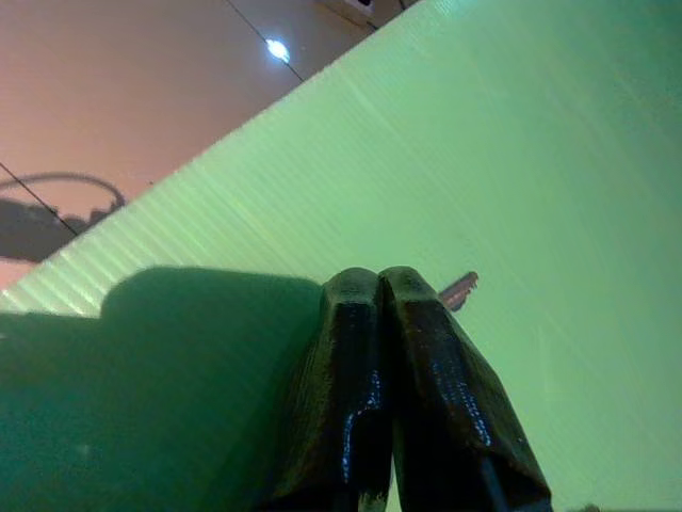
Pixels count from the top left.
From this vantage point, how far off is the point at (144, 379)?
[A] 26 mm [B] 82 mm [C] 46 mm [D] 14 mm
B
is the point at (364, 196) nearer to camera compared to the point at (223, 367)
[A] No [B] Yes
A
How much is the distance from the point at (144, 379) to the point at (491, 21)?
[A] 185 mm [B] 365 mm
A
How far is the point at (343, 108) from me, looking through this camera?
[A] 62 mm [B] 123 mm [C] 242 mm
B
